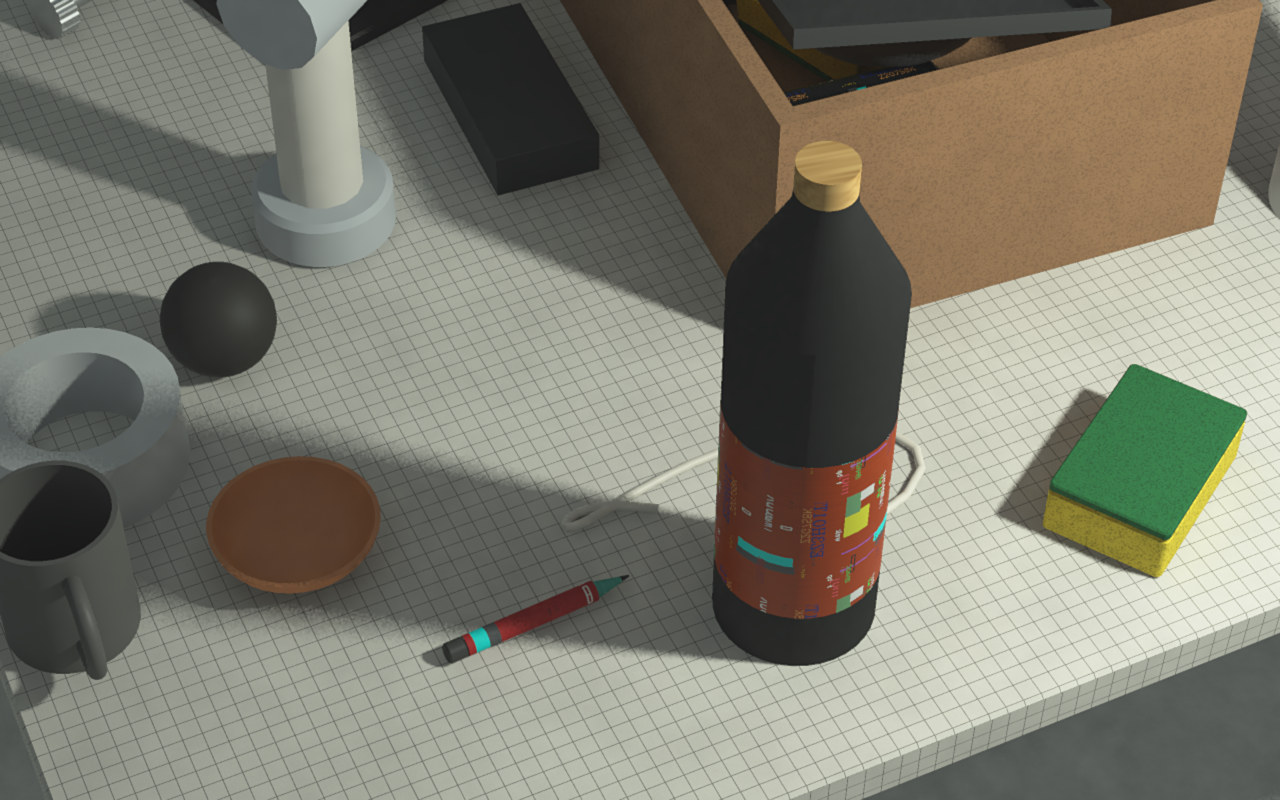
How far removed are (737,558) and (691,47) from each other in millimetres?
343

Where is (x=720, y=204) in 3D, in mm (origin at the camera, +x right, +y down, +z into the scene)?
(48, -116, 1527)

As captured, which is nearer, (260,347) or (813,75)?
(260,347)

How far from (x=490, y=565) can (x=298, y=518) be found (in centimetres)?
11.1

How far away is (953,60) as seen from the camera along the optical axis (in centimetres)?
169.6

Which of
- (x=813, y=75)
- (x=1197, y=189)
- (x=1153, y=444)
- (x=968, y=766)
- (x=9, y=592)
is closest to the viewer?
(x=9, y=592)

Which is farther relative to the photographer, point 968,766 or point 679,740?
point 968,766

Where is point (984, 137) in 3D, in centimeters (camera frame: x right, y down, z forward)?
(19.5, -14.9, 145.9)

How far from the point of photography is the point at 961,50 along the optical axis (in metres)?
1.704

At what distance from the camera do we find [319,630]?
1367mm

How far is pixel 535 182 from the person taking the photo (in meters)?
1.609

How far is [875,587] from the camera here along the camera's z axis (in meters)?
1.346

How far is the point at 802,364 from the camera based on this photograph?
1.190 metres

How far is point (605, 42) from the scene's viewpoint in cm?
166.6

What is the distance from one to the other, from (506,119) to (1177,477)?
0.484 meters

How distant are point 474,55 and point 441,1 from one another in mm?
98

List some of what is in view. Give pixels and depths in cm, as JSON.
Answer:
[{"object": "mug", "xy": [74, 590], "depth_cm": 128.5}, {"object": "sponge", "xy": [1144, 469], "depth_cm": 139.9}]

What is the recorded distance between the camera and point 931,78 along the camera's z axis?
4.662ft
